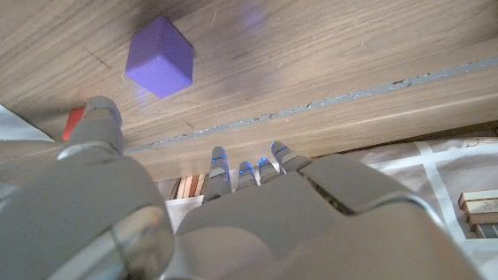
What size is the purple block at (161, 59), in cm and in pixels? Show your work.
Physical size ≈ 5.4 cm
Opposite edges: (137, 82), (184, 39)
Apparent size = √((184 - 137)² + (82 - 39)²) = 64 px
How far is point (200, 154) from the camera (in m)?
0.466
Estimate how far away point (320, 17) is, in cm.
17.1
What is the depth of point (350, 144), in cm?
44.8
